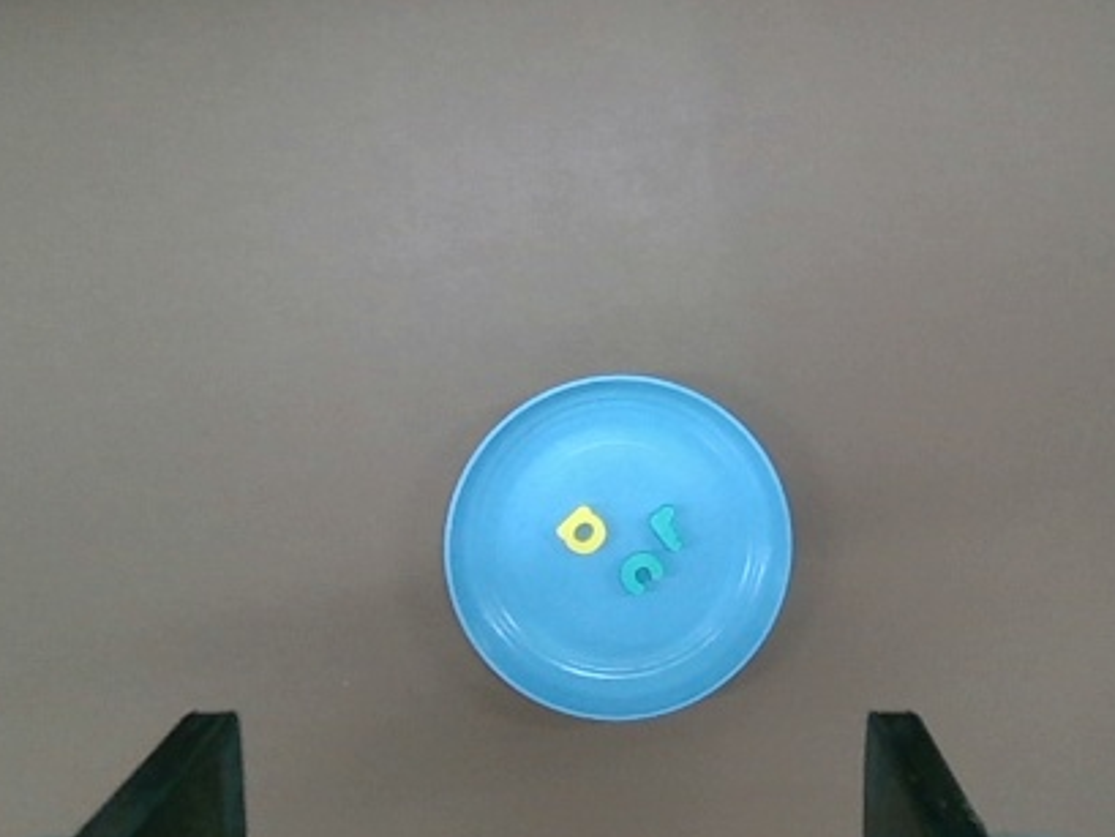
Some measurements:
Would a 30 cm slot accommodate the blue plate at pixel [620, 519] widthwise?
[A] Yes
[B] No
A
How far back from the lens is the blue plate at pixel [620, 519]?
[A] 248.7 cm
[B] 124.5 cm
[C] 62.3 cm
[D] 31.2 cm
C
